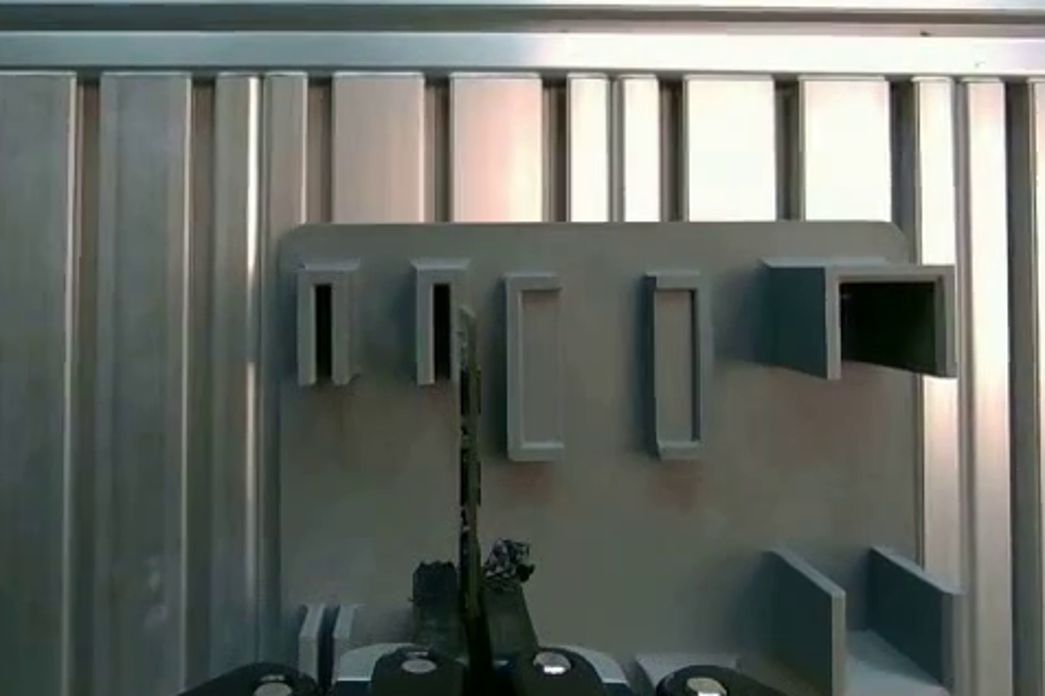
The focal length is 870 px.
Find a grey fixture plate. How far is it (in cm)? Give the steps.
Location: (653, 545)
Opposite edges: (280, 442), (916, 438)
Size in pixels = sqrt((916 - 280)^2 + (442 - 438)^2) = 636 px
True size ≈ 21.1 cm
Distance = focal length * true size / size in pixels = 870 * 21.1 / 636 = 28.9 cm
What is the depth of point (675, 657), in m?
0.283
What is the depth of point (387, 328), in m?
0.286
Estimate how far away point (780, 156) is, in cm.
29.7
